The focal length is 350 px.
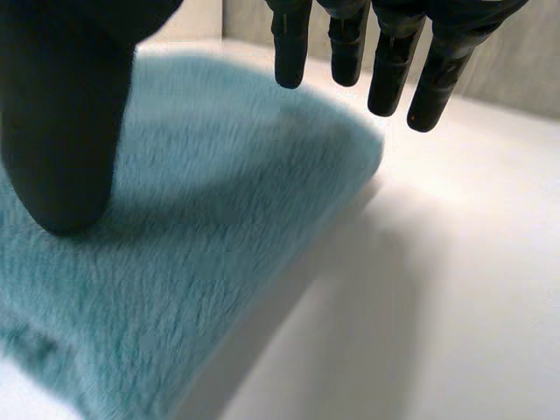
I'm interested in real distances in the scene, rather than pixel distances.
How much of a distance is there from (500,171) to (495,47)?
0.989 ft

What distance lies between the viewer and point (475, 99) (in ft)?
1.788

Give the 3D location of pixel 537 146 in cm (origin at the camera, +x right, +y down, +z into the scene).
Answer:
(29.8, -6.9, 39.0)

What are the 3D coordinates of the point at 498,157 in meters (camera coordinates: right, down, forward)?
(0.222, -0.049, 0.343)

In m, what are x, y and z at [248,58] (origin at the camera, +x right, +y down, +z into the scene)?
(-0.054, -0.285, 0.659)

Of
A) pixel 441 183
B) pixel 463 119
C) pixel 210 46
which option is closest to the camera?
pixel 441 183

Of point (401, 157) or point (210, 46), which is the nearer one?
point (401, 157)

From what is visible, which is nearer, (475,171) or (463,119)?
(475,171)

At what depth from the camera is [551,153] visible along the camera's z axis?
37.4 centimetres

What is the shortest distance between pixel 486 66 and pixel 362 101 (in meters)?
0.212

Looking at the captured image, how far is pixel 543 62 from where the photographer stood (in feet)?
1.560

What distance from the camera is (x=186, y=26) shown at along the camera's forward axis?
0.753 metres

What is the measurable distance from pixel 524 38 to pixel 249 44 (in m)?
0.534

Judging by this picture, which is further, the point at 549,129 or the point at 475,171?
the point at 549,129

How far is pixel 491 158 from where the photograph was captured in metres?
0.339

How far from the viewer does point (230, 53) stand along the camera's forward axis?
0.673 meters

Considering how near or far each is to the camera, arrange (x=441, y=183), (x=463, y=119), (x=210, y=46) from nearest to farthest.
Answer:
1. (x=441, y=183)
2. (x=463, y=119)
3. (x=210, y=46)

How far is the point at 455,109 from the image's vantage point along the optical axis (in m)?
0.492

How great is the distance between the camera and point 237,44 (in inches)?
30.71

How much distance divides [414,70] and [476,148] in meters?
0.286

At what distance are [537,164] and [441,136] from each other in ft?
0.311

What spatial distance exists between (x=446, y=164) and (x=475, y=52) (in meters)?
0.322

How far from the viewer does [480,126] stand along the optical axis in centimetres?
43.1
